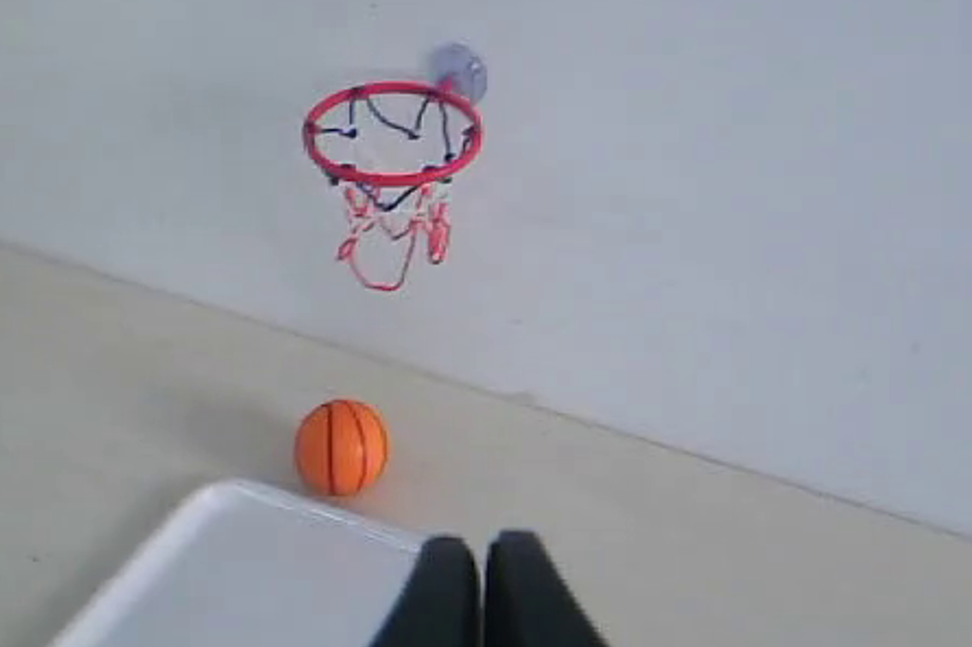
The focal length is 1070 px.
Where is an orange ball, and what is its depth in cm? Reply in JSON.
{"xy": [344, 440], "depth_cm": 65.9}
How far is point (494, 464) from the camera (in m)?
0.721
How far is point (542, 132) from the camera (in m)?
0.670
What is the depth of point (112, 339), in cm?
80.3
